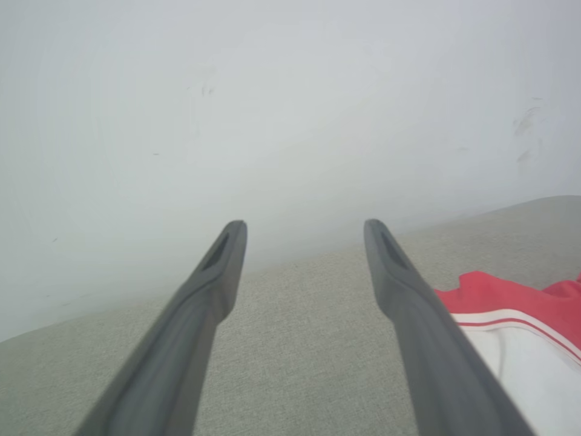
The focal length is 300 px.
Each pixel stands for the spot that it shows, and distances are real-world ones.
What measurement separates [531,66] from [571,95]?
6.99 inches

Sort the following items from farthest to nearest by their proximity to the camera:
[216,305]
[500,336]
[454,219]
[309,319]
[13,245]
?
[454,219] > [13,245] > [309,319] > [500,336] > [216,305]

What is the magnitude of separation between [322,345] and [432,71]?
0.559 m

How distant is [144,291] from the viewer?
62.0 cm

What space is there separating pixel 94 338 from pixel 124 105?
34.2 centimetres

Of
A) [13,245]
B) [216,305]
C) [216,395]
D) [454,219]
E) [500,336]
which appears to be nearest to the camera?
[216,305]

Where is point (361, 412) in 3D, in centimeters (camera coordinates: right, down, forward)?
(5.8, 16.1, 24.0)

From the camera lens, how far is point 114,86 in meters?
0.464

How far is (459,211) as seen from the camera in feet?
2.382

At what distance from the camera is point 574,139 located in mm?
725

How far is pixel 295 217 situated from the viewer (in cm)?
62.5

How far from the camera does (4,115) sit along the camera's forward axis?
449 mm

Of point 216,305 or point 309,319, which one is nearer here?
point 216,305

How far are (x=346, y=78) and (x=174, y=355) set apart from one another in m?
0.563

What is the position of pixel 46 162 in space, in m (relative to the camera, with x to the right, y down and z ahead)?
(-0.389, -0.089, 0.488)

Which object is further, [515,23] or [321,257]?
[515,23]

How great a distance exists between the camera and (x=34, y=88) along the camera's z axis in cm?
44.3

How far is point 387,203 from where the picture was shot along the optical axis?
2.180 feet

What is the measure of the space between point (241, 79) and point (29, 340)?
18.81 inches

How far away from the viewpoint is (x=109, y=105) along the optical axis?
1.554 ft

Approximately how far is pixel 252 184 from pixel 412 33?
16.47 inches

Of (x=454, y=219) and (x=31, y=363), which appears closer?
(x=31, y=363)

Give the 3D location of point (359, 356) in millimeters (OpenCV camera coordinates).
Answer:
(67, 135, 286)
